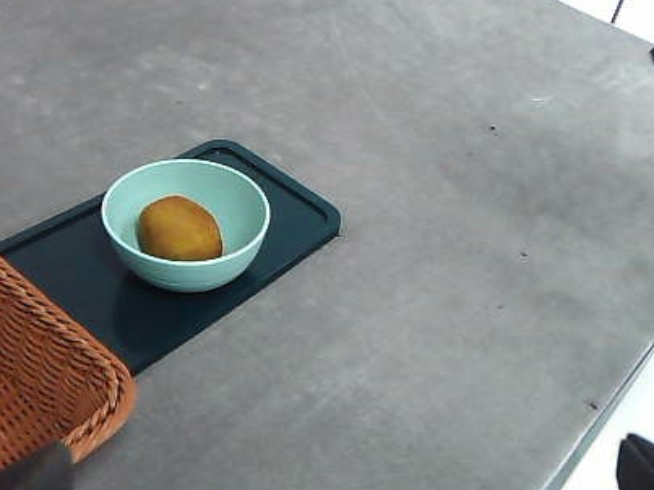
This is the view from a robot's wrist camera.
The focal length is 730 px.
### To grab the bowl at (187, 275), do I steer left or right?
I'd say left.

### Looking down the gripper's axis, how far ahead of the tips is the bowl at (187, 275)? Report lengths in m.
Looks like 0.383 m.

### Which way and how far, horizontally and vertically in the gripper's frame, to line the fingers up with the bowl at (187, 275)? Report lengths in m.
It's 0.114 m left and 0.106 m down in the gripper's frame.

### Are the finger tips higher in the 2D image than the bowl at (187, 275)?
No.

